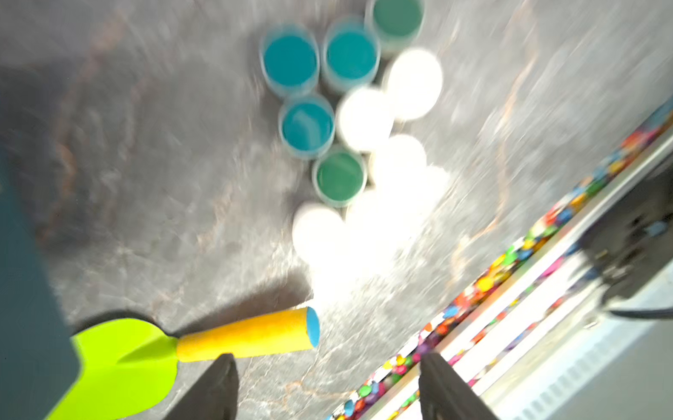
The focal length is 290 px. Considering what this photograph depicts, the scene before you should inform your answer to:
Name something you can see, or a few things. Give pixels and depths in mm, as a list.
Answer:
- toy trowel [240,336]: 191 mm

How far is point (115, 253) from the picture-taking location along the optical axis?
0.191m

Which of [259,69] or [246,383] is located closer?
[259,69]

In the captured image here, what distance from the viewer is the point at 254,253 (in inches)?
8.16

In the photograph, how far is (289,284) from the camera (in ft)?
0.710

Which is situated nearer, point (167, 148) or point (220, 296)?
point (167, 148)

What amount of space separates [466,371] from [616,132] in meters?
0.220

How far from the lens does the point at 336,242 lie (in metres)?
0.182

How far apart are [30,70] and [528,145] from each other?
13.27 inches

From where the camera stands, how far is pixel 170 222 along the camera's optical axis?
19.3 cm

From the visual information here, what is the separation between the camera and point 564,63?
0.706 ft

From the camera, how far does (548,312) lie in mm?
262

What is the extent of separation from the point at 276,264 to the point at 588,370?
0.301 metres

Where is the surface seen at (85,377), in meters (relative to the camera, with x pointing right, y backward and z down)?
(-0.181, -0.200, 0.113)

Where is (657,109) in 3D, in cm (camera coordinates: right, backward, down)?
(26.2, -24.4, -7.7)

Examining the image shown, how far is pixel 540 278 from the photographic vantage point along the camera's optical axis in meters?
0.256

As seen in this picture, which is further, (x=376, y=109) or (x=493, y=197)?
(x=493, y=197)

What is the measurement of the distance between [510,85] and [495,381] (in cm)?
23.6
